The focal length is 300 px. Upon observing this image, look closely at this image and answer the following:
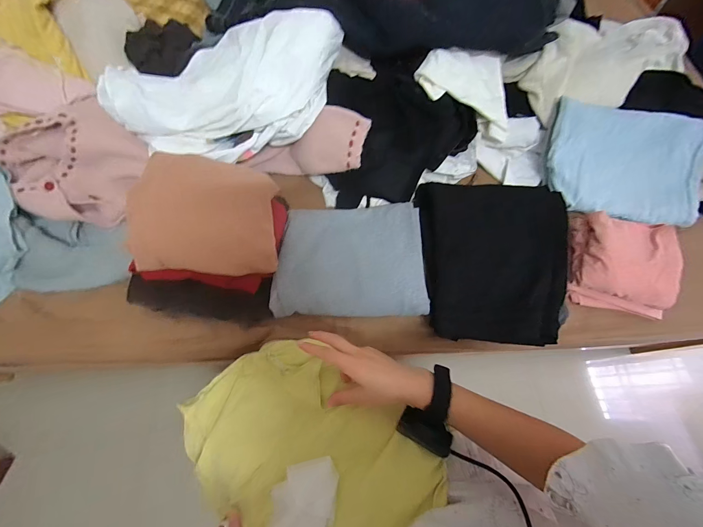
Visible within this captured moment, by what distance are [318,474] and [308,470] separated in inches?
0.59

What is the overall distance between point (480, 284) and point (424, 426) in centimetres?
25.5

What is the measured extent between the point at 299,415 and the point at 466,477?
24.4 cm

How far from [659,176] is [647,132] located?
0.09 m

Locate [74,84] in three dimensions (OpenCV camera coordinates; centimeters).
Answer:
(-57.0, -36.8, 61.9)

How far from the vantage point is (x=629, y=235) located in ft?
1.77

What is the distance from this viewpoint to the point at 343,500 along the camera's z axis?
15.79 inches

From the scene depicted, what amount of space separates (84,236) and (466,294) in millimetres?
743

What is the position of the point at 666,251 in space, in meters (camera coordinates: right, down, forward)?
(0.558, -0.022, 0.533)

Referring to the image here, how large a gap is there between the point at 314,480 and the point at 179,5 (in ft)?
3.60

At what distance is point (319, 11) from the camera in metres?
0.56

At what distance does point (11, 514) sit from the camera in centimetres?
108.1

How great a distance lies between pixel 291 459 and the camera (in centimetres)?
42.7

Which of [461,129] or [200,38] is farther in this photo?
[200,38]

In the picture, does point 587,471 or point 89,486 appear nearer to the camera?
point 587,471

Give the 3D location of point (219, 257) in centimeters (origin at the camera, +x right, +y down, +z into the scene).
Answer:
(-19.8, -0.9, 45.0)

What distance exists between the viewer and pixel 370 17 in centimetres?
61.8

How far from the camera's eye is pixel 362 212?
59.1 centimetres

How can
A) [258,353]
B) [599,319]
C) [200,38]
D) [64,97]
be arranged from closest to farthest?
1. [258,353]
2. [64,97]
3. [200,38]
4. [599,319]

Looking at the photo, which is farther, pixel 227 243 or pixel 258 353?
pixel 258 353

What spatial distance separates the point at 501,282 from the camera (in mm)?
515

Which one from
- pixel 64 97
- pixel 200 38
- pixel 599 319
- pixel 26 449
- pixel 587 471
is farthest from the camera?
pixel 26 449

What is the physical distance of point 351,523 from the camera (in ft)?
1.27
